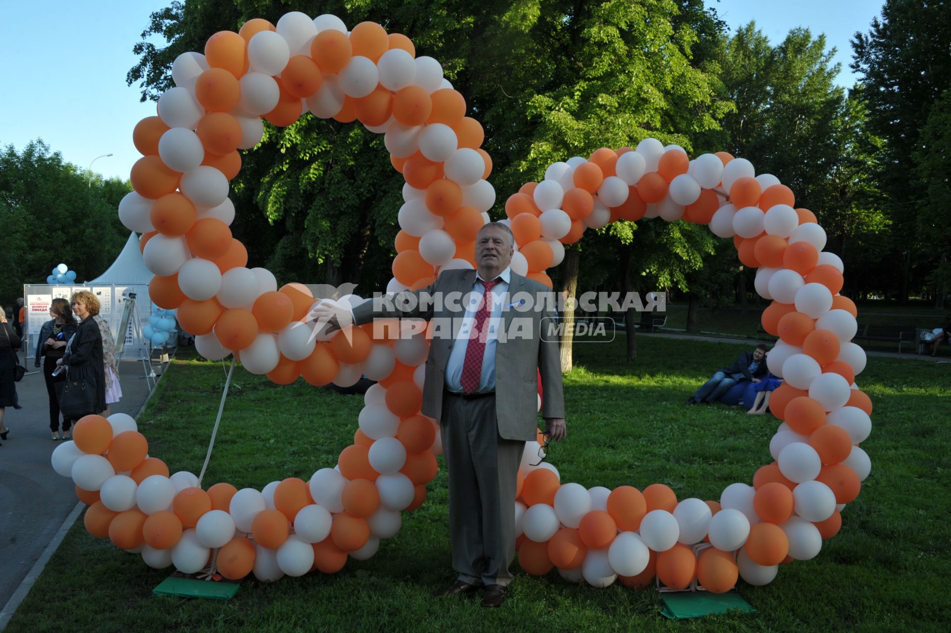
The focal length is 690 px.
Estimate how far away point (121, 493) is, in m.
4.121
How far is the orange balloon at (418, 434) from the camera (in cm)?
434.0
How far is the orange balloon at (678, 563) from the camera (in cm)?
408.6
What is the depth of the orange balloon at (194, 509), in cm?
420.3
